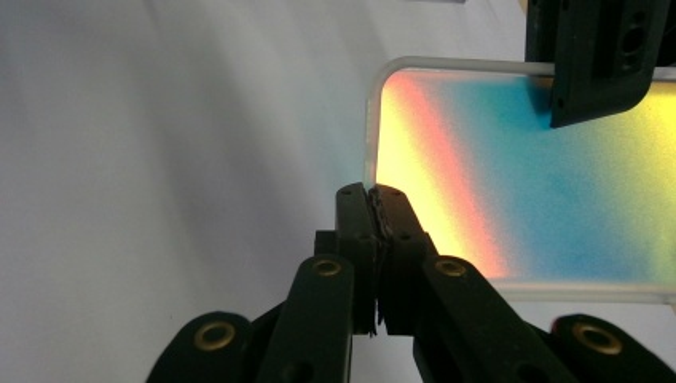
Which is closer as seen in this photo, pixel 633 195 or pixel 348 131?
pixel 633 195

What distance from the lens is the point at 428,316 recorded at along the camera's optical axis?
66 millimetres

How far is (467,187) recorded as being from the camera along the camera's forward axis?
100 mm

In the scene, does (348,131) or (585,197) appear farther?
(348,131)

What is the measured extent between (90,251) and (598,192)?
0.609 feet

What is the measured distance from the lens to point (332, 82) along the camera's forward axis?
225 millimetres

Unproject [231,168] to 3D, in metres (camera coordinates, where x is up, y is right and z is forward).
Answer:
(0.012, -0.055, 0.180)

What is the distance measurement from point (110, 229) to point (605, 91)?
0.592ft

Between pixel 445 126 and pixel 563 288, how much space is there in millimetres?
59

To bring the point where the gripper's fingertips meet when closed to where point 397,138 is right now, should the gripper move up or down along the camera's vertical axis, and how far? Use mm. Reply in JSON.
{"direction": "up", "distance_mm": 21}

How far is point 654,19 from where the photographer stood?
93 millimetres

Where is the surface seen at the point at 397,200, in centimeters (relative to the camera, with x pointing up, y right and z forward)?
(-0.2, 1.6, 9.2)

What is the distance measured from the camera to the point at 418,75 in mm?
90

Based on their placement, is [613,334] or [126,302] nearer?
[613,334]

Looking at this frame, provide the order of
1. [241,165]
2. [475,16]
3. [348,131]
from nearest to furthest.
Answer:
[241,165]
[348,131]
[475,16]

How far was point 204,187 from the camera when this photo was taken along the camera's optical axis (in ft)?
0.561

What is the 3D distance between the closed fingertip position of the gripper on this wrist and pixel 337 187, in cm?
9.4

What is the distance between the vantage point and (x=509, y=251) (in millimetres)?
101

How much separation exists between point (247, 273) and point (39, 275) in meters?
0.081

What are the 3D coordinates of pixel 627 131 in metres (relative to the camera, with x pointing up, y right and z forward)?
(0.017, 0.082, 0.097)

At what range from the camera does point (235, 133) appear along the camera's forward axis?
18.6 cm

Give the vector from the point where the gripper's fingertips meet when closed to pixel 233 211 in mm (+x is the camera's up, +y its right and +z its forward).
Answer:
(-4, -61, 62)

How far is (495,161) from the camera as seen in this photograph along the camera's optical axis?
0.324ft

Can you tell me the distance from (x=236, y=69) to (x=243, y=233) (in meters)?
0.094

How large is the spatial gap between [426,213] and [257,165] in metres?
0.111

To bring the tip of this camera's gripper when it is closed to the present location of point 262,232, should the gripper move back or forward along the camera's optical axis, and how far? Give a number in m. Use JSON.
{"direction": "forward", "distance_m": 0.066}

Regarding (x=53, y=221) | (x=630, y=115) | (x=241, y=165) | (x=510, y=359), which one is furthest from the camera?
(x=241, y=165)
